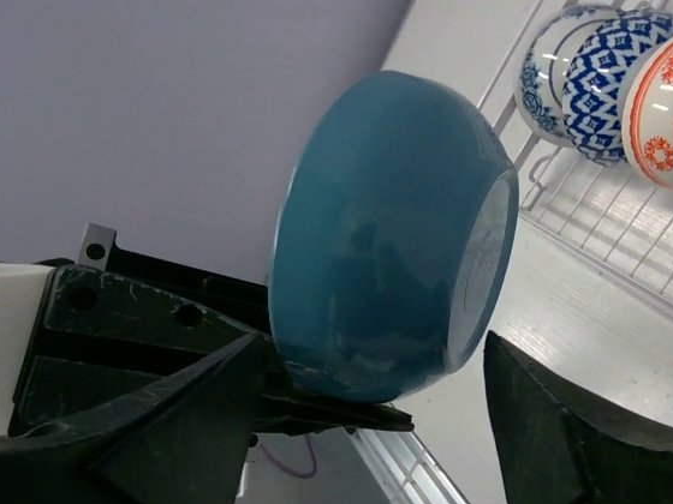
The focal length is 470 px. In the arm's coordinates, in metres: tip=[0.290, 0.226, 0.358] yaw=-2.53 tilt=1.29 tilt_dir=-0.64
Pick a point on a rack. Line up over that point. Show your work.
Rack: pixel (644, 228)
Spot straight below the gripper: (372, 343)
Error right in the image ≈ -0.023 m, ignoring height (the point only appears right of the landing spot because of the viewpoint)
Error up in the image ≈ 0.146 m
Image right, in the arm's axes = (cos(yaw), sin(yaw)) = (cos(-2.53), sin(-2.53)) = (-0.819, -0.574)
Image up, in the arm's axes = (-sin(yaw), cos(yaw)) = (0.574, -0.819)
Move = error right × image right + error up × image up = -0.023 × (-0.819, -0.574) + 0.146 × (0.574, -0.819) = (0.103, -0.106) m
Goal = tip + move = (0.290, 0.226) + (0.103, -0.106) = (0.393, 0.120) m
Length of the move = √(0.103² + (-0.106)²) = 0.148 m
Already lined up (within 0.02 m)? 0.148 ≥ 0.02, so no
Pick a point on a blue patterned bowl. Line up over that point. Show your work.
Blue patterned bowl: pixel (611, 72)
Spot straight below the gripper: (372, 343)
Error right in the image ≈ 0.013 m
Error up in the image ≈ 0.214 m
Image right, in the arm's axes = (cos(yaw), sin(yaw)) = (cos(-2.53), sin(-2.53)) = (-0.819, -0.574)
Image up, in the arm's axes = (-sin(yaw), cos(yaw)) = (0.574, -0.819)
Move = error right × image right + error up × image up = 0.013 × (-0.819, -0.574) + 0.214 × (0.574, -0.819) = (0.112, -0.183) m
Goal = tip + move = (0.290, 0.226) + (0.112, -0.183) = (0.402, 0.043) m
Length of the move = √(0.112² + (-0.183)²) = 0.215 m
Already lined up (within 0.02 m)? 0.215 ≥ 0.02, so no
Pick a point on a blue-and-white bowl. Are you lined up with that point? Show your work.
Blue-and-white bowl: pixel (551, 54)
Spot straight below the gripper: (372, 343)
Error right in the image ≈ -0.030 m, ignoring height (the point only appears right of the landing spot because of the viewpoint)
Error up in the image ≈ 0.260 m
Image right, in the arm's axes = (cos(yaw), sin(yaw)) = (cos(-2.53), sin(-2.53)) = (-0.819, -0.574)
Image up, in the arm's axes = (-sin(yaw), cos(yaw)) = (0.574, -0.819)
Move = error right × image right + error up × image up = -0.030 × (-0.819, -0.574) + 0.260 × (0.574, -0.819) = (0.174, -0.196) m
Goal = tip + move = (0.290, 0.226) + (0.174, -0.196) = (0.464, 0.030) m
Length of the move = √(0.174² + (-0.196)²) = 0.262 m
Lined up (within 0.02 m)? 0.262 ≥ 0.02, so no
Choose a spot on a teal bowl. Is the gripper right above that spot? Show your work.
Teal bowl: pixel (392, 240)
Spot straight below the gripper: (372, 343)
Error right in the image ≈ 0.029 m
Error up in the image ≈ 0.022 m
Image right, in the arm's axes = (cos(yaw), sin(yaw)) = (cos(-2.53), sin(-2.53)) = (-0.819, -0.574)
Image up, in the arm's axes = (-sin(yaw), cos(yaw)) = (0.574, -0.819)
Move = error right × image right + error up × image up = 0.029 × (-0.819, -0.574) + 0.022 × (0.574, -0.819) = (-0.011, -0.035) m
Goal = tip + move = (0.290, 0.226) + (-0.011, -0.035) = (0.279, 0.191) m
Length of the move = √((-0.011)² + (-0.035)²) = 0.037 m
Lined up (within 0.02 m)? 0.037 ≥ 0.02, so no
